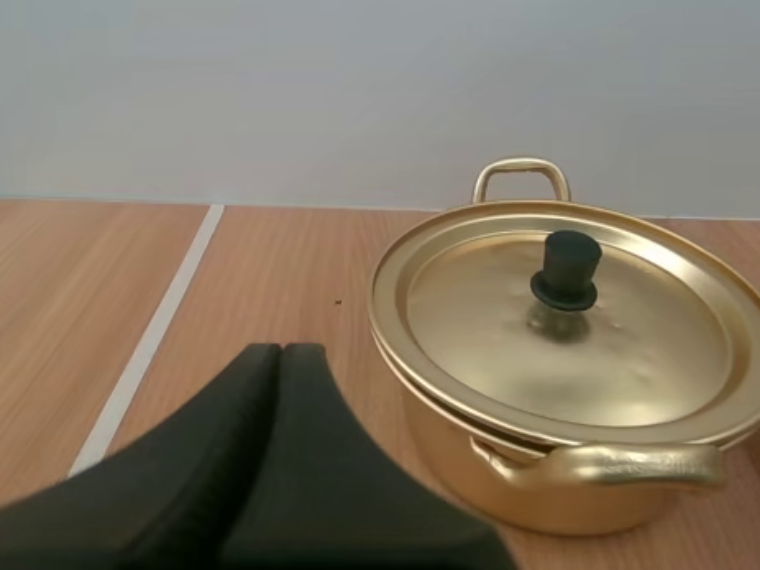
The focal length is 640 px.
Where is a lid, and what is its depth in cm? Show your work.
Pixel: (562, 322)
Endpoints: (407, 233), (751, 428)
Apparent size = √((751 - 407)² + (428 - 233)²) = 395 px
True size ≈ 16.8 cm
Distance = focal length · true size / apparent size = 640 · 16.8 / 395 = 27.2 cm
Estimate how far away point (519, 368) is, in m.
0.240
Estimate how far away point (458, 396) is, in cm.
22.7
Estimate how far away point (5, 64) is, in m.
0.459
